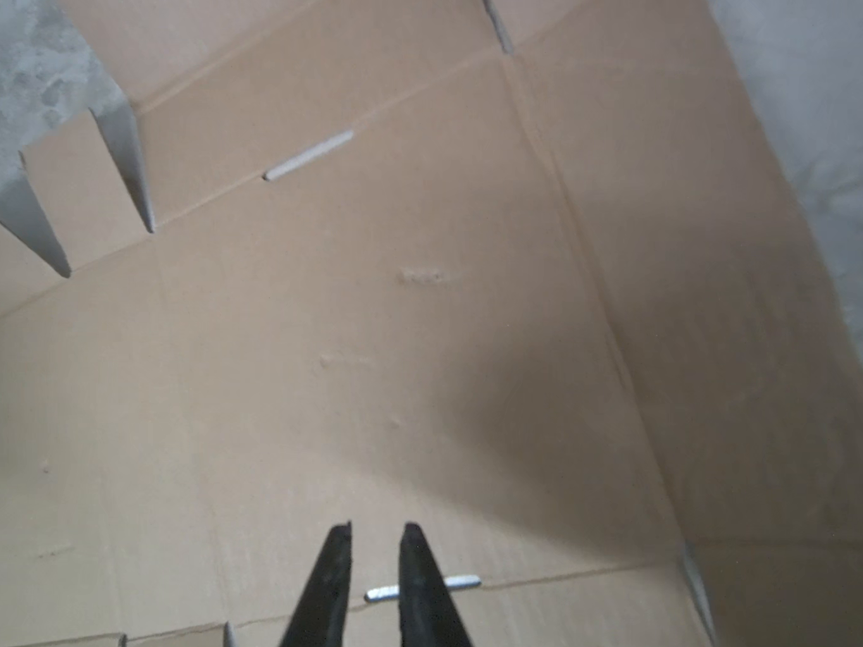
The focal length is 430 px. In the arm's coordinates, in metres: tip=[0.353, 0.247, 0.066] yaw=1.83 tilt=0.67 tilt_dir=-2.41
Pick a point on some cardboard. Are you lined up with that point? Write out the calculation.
Cardboard: at (505, 331)
Spot straight below the gripper: (422, 493)
Error right in the image ≈ 0.029 m
Error up in the image ≈ 0.049 m
Image right, in the arm's axes = (cos(yaw), sin(yaw)) = (cos(1.83), sin(1.83)) = (-0.256, 0.967)
Image up, in the arm's axes = (-sin(yaw), cos(yaw)) = (-0.967, -0.256)
Move = error right × image right + error up × image up = 0.029 × (-0.256, 0.967) + 0.049 × (-0.967, -0.256) = (-0.055, 0.015) m
New position = tip + move = (0.353, 0.247) + (-0.055, 0.015) = (0.298, 0.262) m
Length of the move = √((-0.055)² + 0.015²) = 0.057 m
Lined up (within 0.02 m)? 0.057 ≥ 0.02, so no
